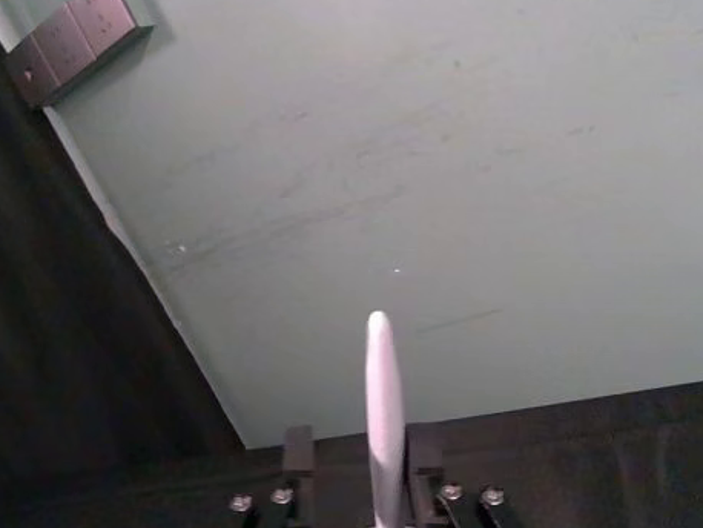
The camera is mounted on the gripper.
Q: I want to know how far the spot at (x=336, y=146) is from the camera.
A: 782 millimeters, roughly.
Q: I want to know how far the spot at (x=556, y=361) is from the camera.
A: 792 millimeters, roughly.
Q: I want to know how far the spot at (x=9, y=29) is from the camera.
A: 889 millimeters, roughly.
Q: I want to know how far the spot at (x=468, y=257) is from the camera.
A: 777 millimeters, roughly.
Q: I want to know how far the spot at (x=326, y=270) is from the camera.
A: 867 millimeters, roughly.
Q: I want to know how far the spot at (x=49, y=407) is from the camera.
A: 920 millimeters, roughly.
